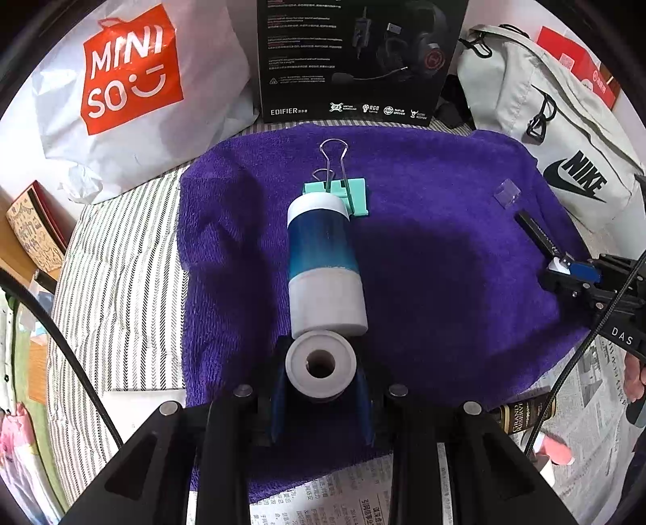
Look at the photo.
(1) Which is farther from the spot the photo was taken from, the surface at (x=293, y=329) or the purple towel at (x=424, y=259)? Use a full sentence.
Solution: Depth comparison of the surface at (x=293, y=329) and the purple towel at (x=424, y=259): the farther is the purple towel at (x=424, y=259).
(2) Now find how far the purple towel at (x=424, y=259) is from the teal binder clip at (x=343, y=190). Answer in millimetres. Use a full sentence.
Solution: Going straight from the teal binder clip at (x=343, y=190) to the purple towel at (x=424, y=259) covers 70 mm.
(3) Tell me the distance from the camera to the surface at (x=497, y=231). Answer in millimetres. Use a full sentence.
Solution: In camera coordinates, the surface at (x=497, y=231) has a depth of 172 mm.
(4) Which is closer to where the photo was taken from, the teal binder clip at (x=343, y=190) or the blue-and-white cylinder at (x=323, y=263)? Use a full sentence.
Solution: Measured from the camera, the closer of the teal binder clip at (x=343, y=190) and the blue-and-white cylinder at (x=323, y=263) is the blue-and-white cylinder.
(5) Please tell me the depth of the surface at (x=451, y=370) as seen from the camera. Answer in millimetres. Use a full sentence.
Solution: From the viewpoint of this photo, the surface at (x=451, y=370) is 122 mm away.
(6) Which is farther out, the surface at (x=295, y=223) or the surface at (x=429, y=104)? Use a full sentence.
Solution: In this photo, of the surface at (x=295, y=223) and the surface at (x=429, y=104), the more distant one is the surface at (x=429, y=104).
(7) Between the blue-and-white cylinder at (x=323, y=263) and the surface at (x=497, y=231), what's the distance? Answer in millimetres. Use a full sentence.
Solution: distance from the blue-and-white cylinder at (x=323, y=263) to the surface at (x=497, y=231) is roughly 168 mm
